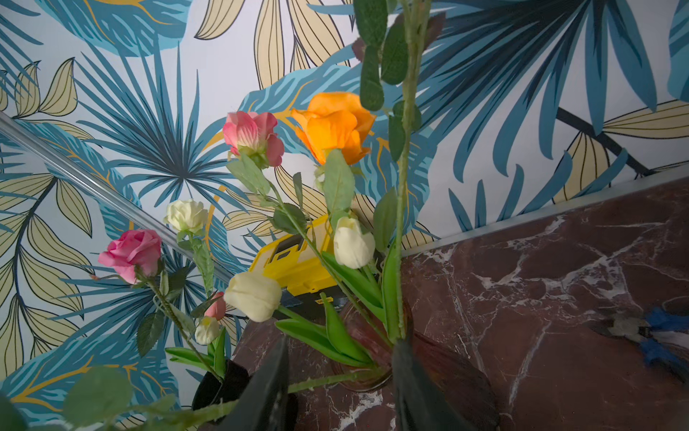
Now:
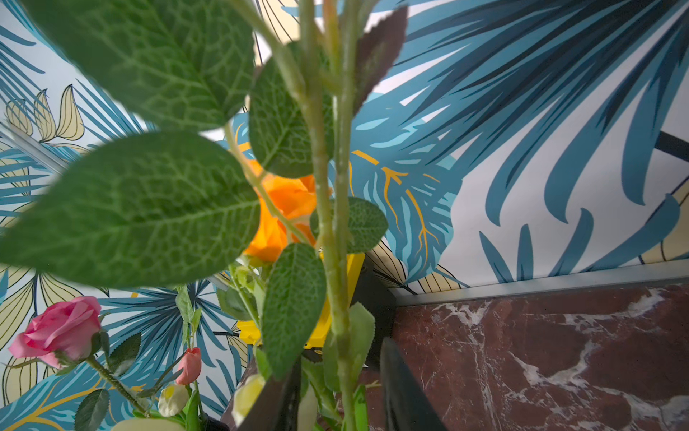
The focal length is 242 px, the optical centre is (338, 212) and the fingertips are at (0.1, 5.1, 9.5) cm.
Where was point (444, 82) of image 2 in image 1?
[427, 69]
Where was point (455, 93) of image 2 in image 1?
[435, 77]
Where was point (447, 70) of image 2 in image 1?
[429, 60]
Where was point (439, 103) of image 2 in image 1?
[423, 85]
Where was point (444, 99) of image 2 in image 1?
[426, 82]
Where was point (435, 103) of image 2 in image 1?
[420, 84]
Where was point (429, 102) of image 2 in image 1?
[416, 84]
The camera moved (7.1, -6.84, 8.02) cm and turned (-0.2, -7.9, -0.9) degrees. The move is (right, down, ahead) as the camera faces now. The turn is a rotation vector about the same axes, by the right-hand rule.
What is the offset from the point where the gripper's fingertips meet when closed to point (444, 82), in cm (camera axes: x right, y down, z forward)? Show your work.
Same point in image 1: (427, 69)
Lens distortion: small
Without the rotation = (427, 69) rotated by (0.2, 7.9, 0.9) degrees = (470, 60)
Parallax in x = 470 − 444 = 26 px
Pixels from centre = 470 − 338 = 132 px
Depth = (focal length × move right − pixels from centre × move ahead) / parallax = (242 × 7.1 − 132 × 8.02) / 26 = (1718.2 − 1058.64) / 26 = 659.56 / 26 = 25.4 cm
Right of the camera ≈ 11.1 cm
Down from the camera ≈ -12.7 cm
Offset = (right, down, depth) − fingertips = (11.1, -12.7, 25.4) − (0.1, 5.1, 9.5) = (11.0, -17.8, 15.9) cm
Would the fingertips close on that exact spot? no
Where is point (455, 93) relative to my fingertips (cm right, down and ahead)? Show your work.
Same point in image 1: (435, 77)
Lens distortion: small, but non-square pixels can throw off triangulation
Depth ≈ 26.1 cm
Right of the camera ≈ 12.6 cm
Down from the camera ≈ -11.9 cm
Offset = (right, down, depth) − fingertips = (12.6, -11.9, 26.1) − (0.1, 5.1, 9.5) = (12.5, -17.0, 16.6) cm
Would the fingertips close on that exact spot? no
